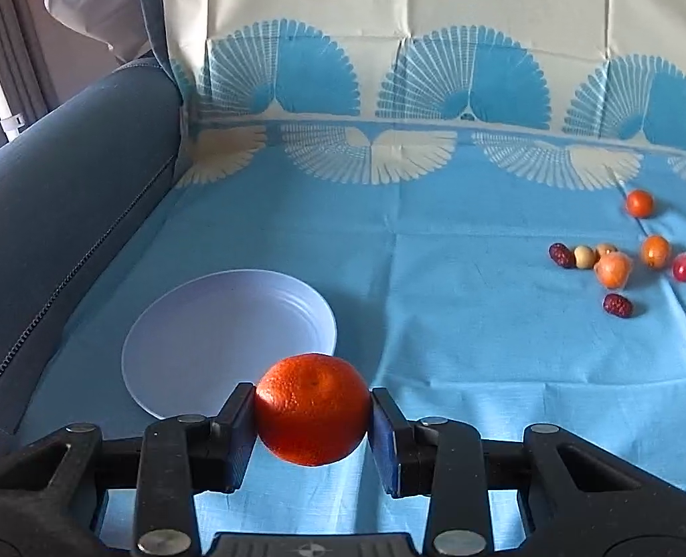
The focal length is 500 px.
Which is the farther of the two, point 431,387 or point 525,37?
point 525,37

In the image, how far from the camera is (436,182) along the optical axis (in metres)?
0.648

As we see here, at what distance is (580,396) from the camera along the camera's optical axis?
1.234 ft

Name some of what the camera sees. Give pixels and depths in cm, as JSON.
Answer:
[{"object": "blue sheet", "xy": [519, 368], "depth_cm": 40.9}, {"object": "orange", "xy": [313, 409], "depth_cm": 12.5}]

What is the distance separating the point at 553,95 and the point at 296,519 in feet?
2.219

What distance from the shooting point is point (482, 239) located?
552 mm

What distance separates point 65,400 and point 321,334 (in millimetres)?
242

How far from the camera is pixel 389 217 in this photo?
598 mm

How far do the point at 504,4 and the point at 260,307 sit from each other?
55.5 cm

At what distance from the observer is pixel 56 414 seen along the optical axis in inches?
14.95

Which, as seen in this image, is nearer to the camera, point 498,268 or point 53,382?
point 53,382

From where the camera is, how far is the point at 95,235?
54.1 cm

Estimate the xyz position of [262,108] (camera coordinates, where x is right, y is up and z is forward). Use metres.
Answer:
(-0.125, 0.266, 0.748)

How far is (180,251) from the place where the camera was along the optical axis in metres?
0.571

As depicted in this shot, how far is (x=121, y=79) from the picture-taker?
2.253 ft

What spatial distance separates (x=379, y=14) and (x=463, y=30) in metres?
0.126

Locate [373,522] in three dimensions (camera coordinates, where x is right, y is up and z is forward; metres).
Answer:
(0.022, -0.167, 0.316)

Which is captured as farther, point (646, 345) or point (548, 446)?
point (646, 345)
